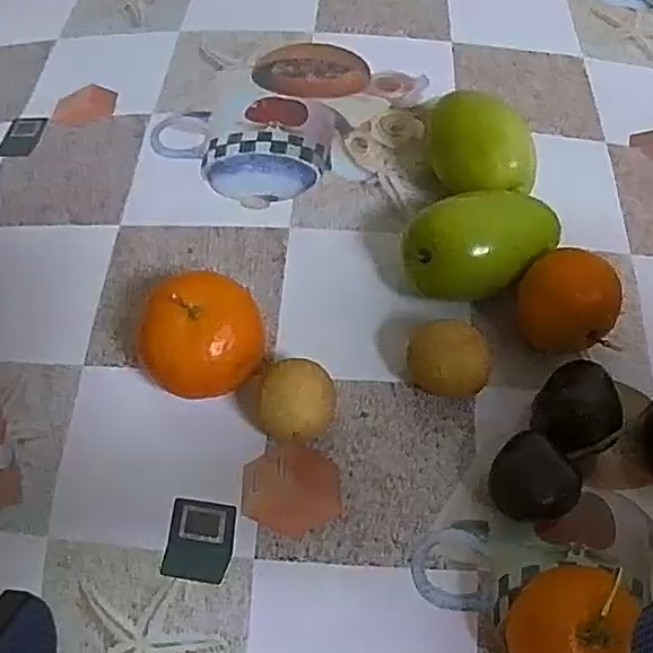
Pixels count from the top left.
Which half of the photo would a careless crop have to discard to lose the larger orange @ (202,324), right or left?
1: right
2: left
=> 2
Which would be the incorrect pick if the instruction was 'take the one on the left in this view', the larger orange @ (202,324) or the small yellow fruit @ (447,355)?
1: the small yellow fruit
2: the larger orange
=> 1
